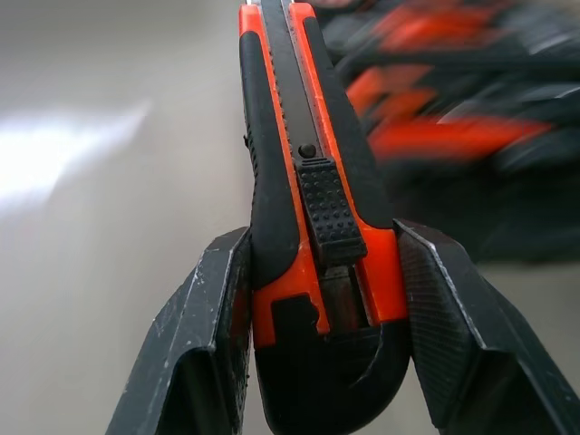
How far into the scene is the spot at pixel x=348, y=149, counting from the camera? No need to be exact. 11 cm
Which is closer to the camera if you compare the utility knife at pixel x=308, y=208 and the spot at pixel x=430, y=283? the spot at pixel x=430, y=283
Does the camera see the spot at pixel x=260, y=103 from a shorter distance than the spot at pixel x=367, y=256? no
